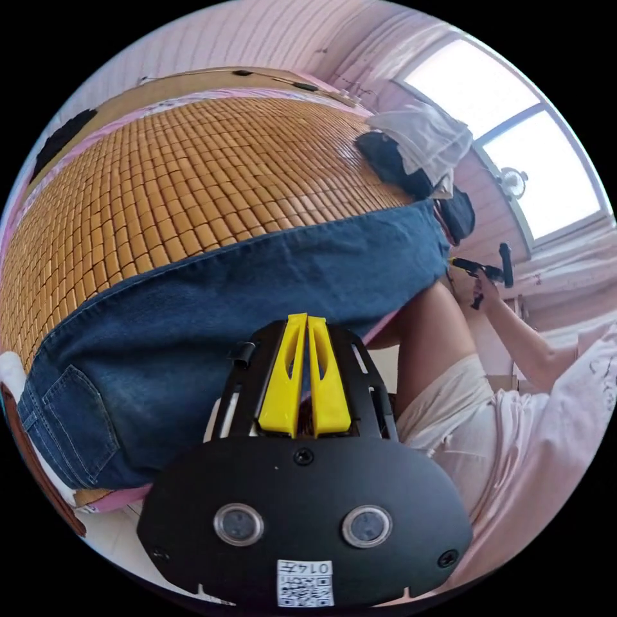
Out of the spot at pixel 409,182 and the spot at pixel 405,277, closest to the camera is the spot at pixel 405,277.
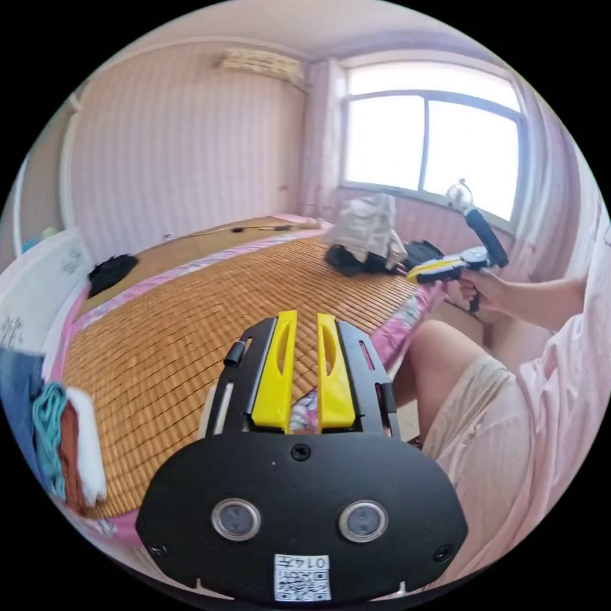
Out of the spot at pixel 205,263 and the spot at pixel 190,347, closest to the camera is the spot at pixel 190,347.
